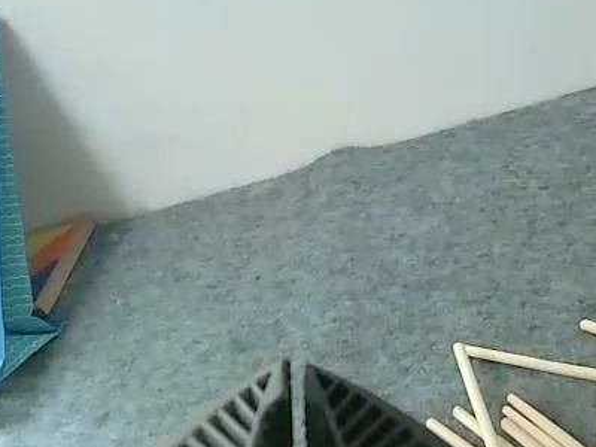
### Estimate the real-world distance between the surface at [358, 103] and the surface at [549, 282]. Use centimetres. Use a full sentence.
The segment joining the surface at [358, 103] and the surface at [549, 282] has a length of 21.9cm.

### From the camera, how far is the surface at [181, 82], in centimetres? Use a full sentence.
The z-distance from the camera to the surface at [181, 82] is 52.1cm.

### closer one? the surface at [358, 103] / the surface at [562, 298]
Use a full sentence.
Of the surface at [358, 103] and the surface at [562, 298], nearest the camera position is the surface at [562, 298].

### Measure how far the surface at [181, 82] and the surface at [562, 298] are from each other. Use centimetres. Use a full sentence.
Between the surface at [181, 82] and the surface at [562, 298], the distance is 32.0cm.

